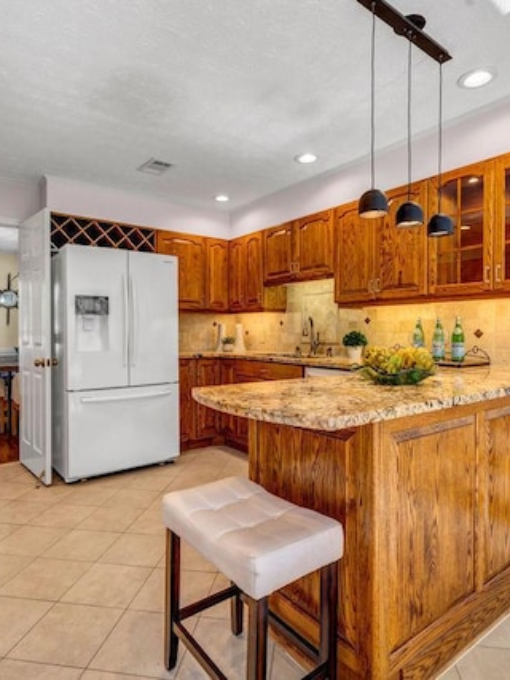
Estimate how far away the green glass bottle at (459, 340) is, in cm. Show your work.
Edge pixels: (459, 317), (459, 362)
Real span: about 29.0 cm
Apparent span = 362 - 317 = 45 px
Focal length: about 440 px
Distance from the camera = focal length * real span / apparent span = 440 * 29.0 / 45 = 283.6 cm
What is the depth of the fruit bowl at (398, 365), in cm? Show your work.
Edge pixels: (361, 365), (436, 365)
Real span: about 29.7 cm
Apparent span = 436 - 361 = 75 px
Distance from the camera = focal length * real span / apparent span = 440 * 29.7 / 75 = 174.2 cm
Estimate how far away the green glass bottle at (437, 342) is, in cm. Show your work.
Edge pixels: (438, 318), (438, 361)
Real span: about 29.3 cm
Apparent span = 361 - 318 = 43 px
Distance from the camera = focal length * real span / apparent span = 440 * 29.3 / 43 = 299.8 cm
